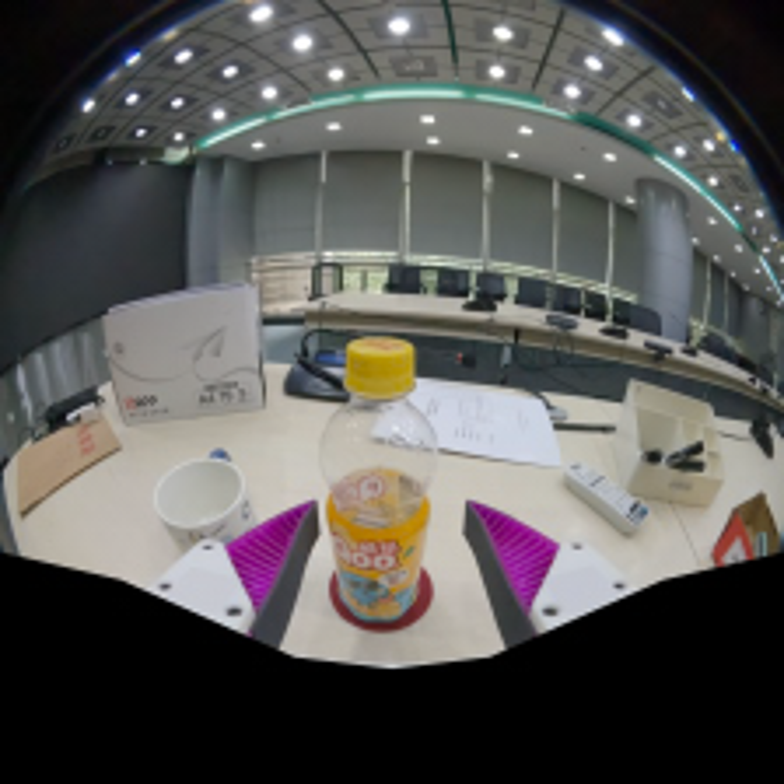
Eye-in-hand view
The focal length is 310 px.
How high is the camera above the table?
25.1 centimeters

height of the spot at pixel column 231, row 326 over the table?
16.3 centimeters

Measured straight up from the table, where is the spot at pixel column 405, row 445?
17.7 centimeters

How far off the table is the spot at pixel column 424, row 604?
0.0 centimeters

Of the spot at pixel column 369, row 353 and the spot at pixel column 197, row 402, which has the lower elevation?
the spot at pixel column 197, row 402

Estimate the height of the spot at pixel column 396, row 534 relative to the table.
12.5 centimeters

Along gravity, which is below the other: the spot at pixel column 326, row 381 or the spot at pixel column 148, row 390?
the spot at pixel column 326, row 381

